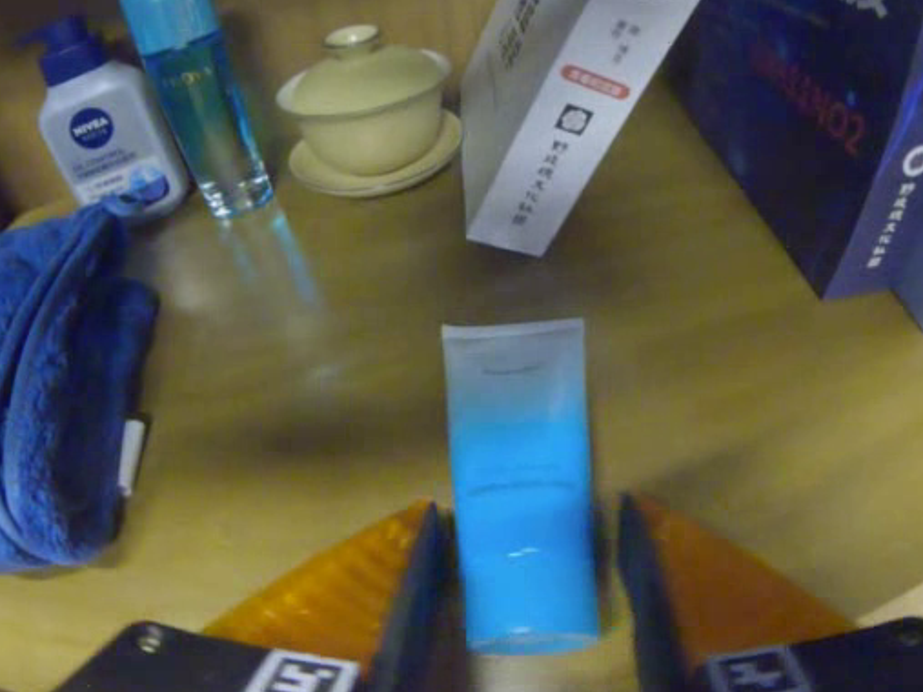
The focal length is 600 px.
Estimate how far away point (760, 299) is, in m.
0.21
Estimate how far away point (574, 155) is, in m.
0.20
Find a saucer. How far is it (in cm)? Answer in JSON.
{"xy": [390, 183], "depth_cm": 25.4}
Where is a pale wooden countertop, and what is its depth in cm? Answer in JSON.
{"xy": [816, 408], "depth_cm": 17.3}
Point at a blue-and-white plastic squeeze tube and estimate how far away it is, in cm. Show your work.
Position in the image: (517, 481)
Edge pixels: (453, 492), (591, 482)
Size in pixels = √((591 - 453)² + (492 - 482)²) = 138 px
True size ≈ 3.4 cm
Distance from the camera = focal length · true size / size in pixels = 600 · 3.4 / 138 = 14.8 cm
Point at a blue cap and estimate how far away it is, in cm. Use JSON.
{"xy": [66, 51], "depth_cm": 19.1}
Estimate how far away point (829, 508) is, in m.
0.15
